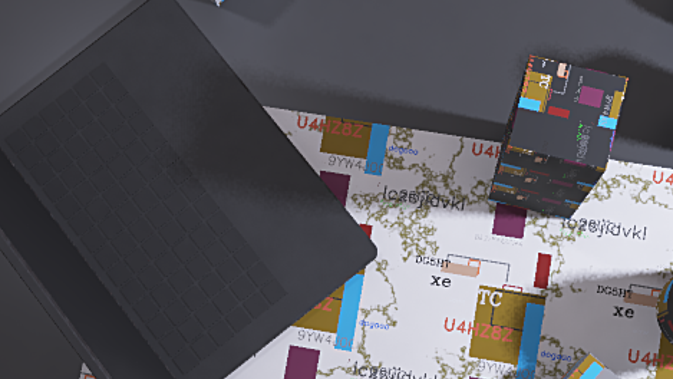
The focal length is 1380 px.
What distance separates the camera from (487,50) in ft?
4.003

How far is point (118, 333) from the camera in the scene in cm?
109.7

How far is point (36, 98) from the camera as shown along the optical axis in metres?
1.217

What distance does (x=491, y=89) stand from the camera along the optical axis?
1.213 metres

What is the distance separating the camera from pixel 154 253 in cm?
118.5

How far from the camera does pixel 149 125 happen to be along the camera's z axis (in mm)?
1206

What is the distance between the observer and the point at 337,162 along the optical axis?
1.206 metres
